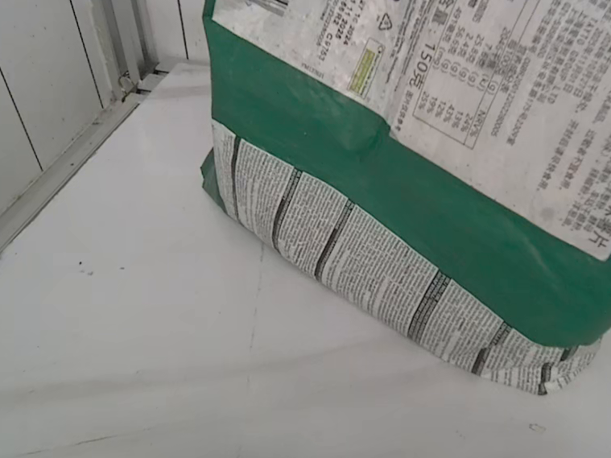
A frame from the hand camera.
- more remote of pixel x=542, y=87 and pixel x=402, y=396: pixel x=402, y=396
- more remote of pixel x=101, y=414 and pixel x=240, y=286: pixel x=240, y=286
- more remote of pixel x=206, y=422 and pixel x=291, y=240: pixel x=291, y=240
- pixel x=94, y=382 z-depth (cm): 22.7
